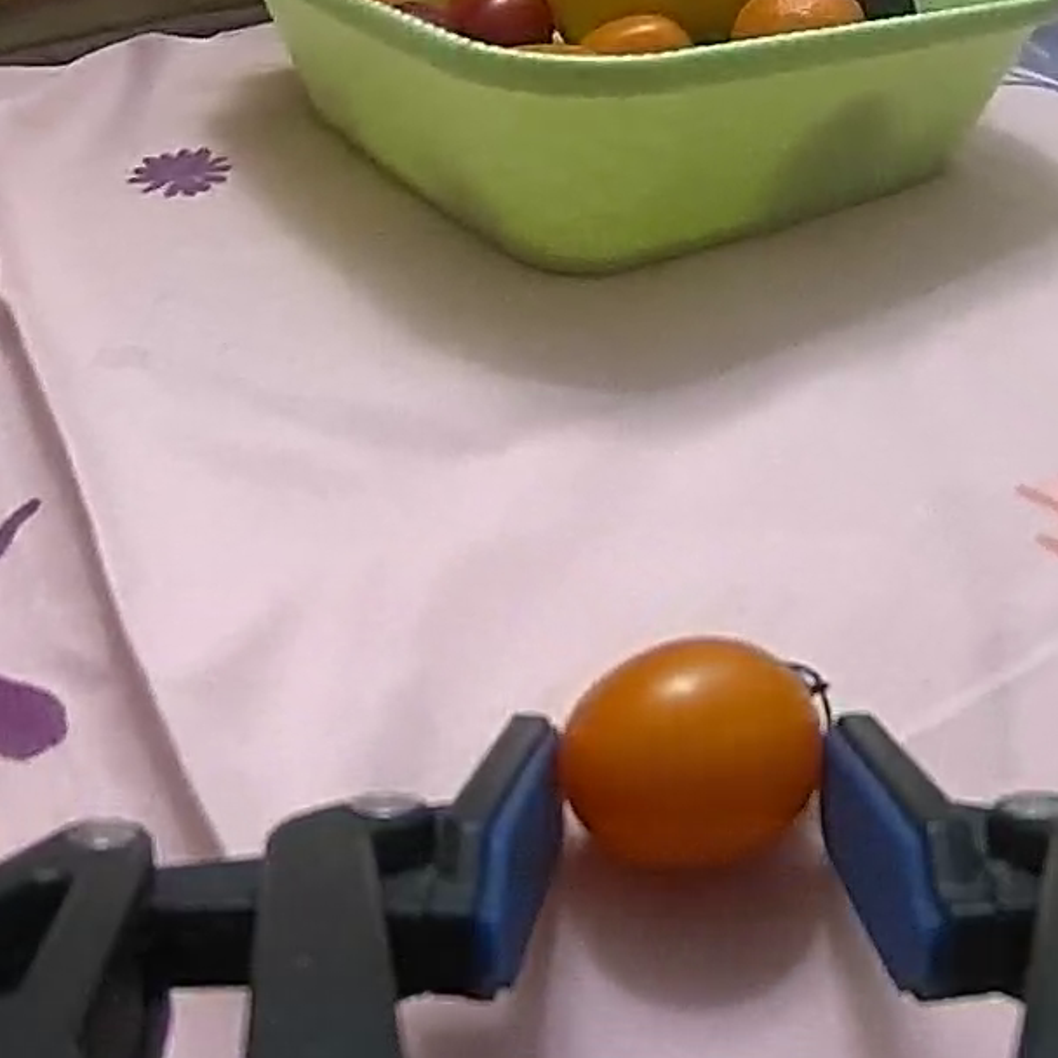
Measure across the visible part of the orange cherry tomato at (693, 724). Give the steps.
Actual size: about 2.7 cm
Edge pixels: (693, 637), (693, 872)
Size in the image = 872 - 637 = 235 px
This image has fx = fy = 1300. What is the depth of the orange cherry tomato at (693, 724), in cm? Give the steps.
Distance = focal length * actual size / size in the image = 1300 * 2.7 / 235 = 14.9 cm
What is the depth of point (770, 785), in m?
0.14
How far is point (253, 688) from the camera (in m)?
0.17
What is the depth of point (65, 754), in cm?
15.7
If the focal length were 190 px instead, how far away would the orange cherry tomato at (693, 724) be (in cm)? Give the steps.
Distance = focal length * actual size / size in the image = 190 * 2.7 / 235 = 2.2 cm
